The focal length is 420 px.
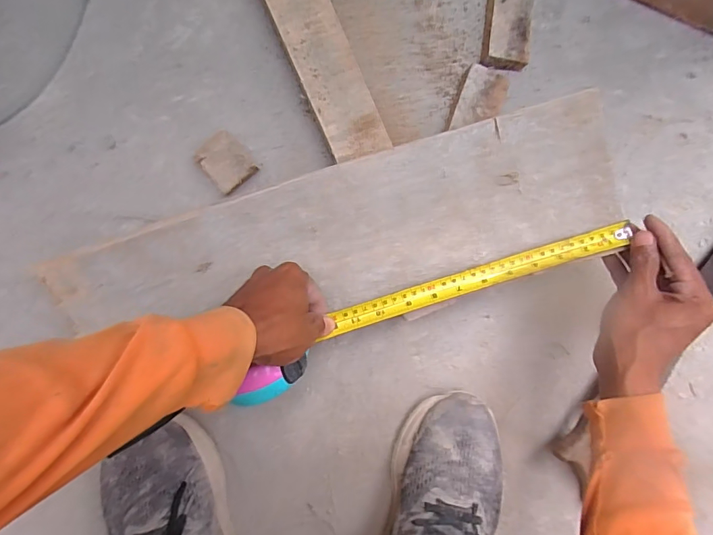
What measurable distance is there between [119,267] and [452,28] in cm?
43.0

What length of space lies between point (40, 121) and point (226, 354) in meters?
0.361

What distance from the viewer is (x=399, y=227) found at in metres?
0.406

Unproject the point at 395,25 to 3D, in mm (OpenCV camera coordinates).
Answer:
(42, -261, 451)

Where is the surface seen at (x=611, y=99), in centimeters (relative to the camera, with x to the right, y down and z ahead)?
(29.6, -19.5, 48.6)

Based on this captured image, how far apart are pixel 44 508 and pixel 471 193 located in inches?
20.98

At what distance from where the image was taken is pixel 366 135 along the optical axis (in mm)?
415

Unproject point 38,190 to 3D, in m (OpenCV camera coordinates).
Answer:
(-0.322, -0.078, 0.424)

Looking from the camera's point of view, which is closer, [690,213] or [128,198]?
[128,198]

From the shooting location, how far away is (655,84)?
0.493 metres

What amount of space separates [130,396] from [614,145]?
53.8 cm

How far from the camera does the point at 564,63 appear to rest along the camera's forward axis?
478 mm

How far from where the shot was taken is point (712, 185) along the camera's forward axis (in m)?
0.495

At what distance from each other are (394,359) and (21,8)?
0.520 metres

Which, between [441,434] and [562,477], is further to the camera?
[562,477]

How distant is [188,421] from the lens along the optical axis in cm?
43.7

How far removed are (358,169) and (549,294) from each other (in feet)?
0.904

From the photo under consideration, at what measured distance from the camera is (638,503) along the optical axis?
314 mm

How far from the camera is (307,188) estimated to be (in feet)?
1.286

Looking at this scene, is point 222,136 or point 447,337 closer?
point 222,136

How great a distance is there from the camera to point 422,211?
0.403 m
